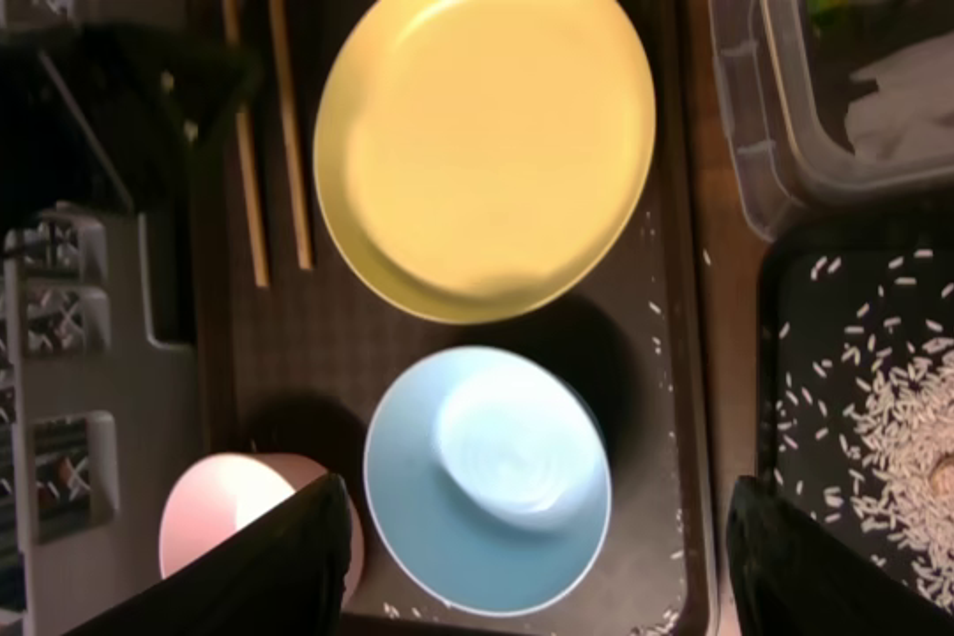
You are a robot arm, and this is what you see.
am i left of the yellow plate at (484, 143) No.
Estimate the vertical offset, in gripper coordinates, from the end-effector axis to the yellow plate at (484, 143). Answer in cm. Up 3 centimeters.
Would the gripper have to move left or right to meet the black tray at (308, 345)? Left.
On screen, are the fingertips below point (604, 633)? No.
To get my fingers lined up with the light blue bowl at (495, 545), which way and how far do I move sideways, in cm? Left 2 centimeters.
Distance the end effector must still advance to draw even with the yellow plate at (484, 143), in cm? 23 centimeters.
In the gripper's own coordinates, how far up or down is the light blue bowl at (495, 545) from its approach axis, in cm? Down 15 centimeters.
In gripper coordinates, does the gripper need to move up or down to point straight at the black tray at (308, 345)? Down.
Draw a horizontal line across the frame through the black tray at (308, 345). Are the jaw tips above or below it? Below.
